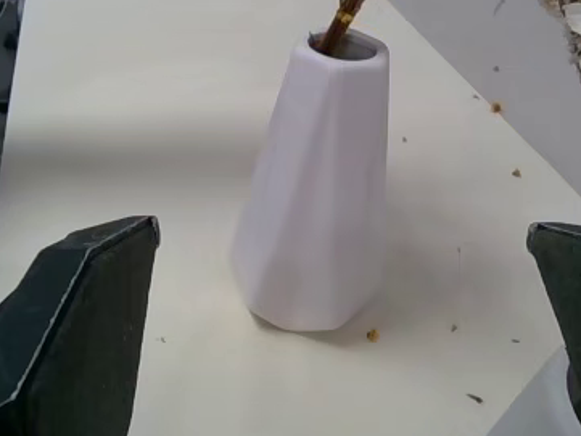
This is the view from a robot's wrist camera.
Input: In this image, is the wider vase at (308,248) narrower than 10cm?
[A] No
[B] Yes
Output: [B]
